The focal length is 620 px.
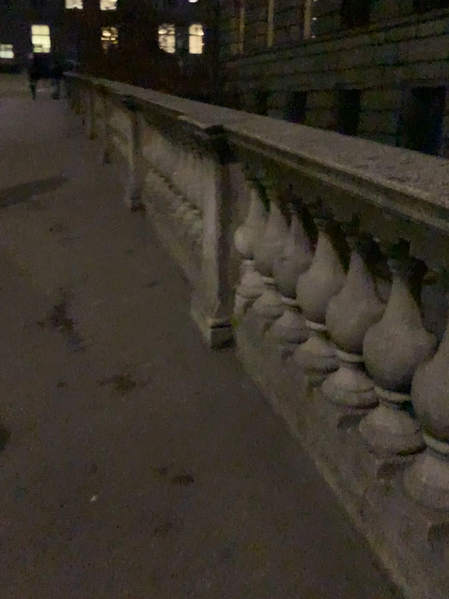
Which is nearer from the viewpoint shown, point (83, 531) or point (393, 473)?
point (393, 473)

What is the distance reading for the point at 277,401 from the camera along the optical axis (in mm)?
2416

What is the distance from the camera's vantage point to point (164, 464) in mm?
2168

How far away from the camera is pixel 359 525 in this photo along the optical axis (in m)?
1.81

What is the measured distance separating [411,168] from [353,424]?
2.88ft

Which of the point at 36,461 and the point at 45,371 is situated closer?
the point at 36,461

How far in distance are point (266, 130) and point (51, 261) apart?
252 centimetres

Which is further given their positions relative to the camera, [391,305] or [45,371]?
[45,371]

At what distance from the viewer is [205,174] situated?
2881 mm

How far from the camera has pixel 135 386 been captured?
2689 mm

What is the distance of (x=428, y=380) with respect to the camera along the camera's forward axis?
1.47 meters

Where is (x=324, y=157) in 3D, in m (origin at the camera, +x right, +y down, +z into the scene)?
(0.28, -0.40, 1.75)

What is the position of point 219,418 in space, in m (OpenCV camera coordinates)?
(-0.02, 0.47, 2.45)

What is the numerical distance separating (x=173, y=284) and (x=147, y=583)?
231 centimetres

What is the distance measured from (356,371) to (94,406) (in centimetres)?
113

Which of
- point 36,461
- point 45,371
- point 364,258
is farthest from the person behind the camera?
point 45,371

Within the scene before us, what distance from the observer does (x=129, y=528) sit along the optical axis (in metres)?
1.87

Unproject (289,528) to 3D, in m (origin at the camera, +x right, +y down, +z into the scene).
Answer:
(0.19, 0.68, 1.86)

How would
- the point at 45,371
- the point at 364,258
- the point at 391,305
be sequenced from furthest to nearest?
the point at 45,371
the point at 364,258
the point at 391,305

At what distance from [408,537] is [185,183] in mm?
3134

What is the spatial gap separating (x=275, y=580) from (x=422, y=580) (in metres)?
0.38

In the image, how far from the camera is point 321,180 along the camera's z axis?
1.77m

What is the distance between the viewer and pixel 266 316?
265cm
